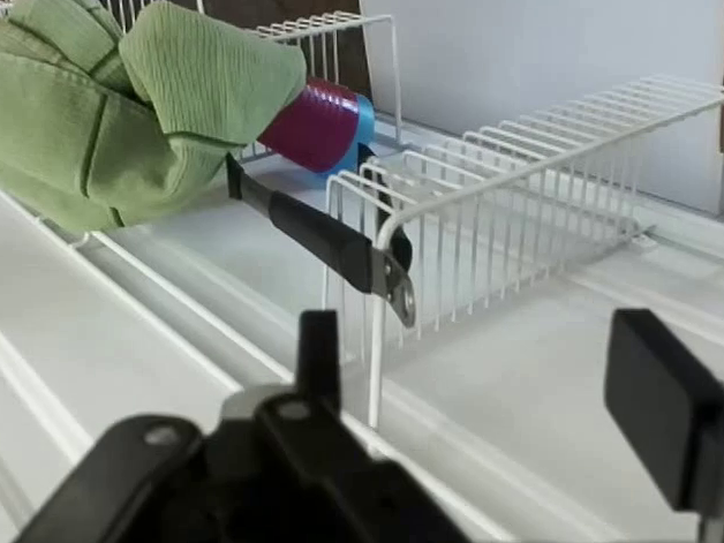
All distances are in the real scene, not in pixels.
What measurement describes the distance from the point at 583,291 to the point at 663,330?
1.185 ft

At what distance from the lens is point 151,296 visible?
0.507m

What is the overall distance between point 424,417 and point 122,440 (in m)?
0.299

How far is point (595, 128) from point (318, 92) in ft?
0.962

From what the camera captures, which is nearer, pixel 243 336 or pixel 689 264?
pixel 243 336

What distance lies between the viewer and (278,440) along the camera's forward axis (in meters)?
0.115

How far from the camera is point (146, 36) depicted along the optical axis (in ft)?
1.586

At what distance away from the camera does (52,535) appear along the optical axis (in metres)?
0.095

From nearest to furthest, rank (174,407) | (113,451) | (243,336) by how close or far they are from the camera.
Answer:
(113,451), (174,407), (243,336)

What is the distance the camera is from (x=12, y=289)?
1.710ft

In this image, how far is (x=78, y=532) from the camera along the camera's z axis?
96mm

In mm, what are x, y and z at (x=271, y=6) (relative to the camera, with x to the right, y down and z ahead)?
(-159, -462, 1461)

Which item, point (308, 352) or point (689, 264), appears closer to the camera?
point (308, 352)

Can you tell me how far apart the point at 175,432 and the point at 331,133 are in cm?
55.4

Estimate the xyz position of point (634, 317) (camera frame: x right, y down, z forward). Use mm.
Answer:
(51, 9, 161)

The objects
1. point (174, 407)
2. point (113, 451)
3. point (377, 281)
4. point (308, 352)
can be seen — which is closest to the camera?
point (113, 451)

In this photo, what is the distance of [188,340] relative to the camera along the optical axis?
46.2cm

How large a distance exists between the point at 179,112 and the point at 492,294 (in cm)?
21.3

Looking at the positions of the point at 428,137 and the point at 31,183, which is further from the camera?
the point at 428,137

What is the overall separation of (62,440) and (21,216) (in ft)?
0.907

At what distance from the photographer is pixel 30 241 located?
583 millimetres

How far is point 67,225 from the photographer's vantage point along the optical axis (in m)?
0.531

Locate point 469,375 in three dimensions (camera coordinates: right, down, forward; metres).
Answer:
(0.055, 0.053, 0.439)
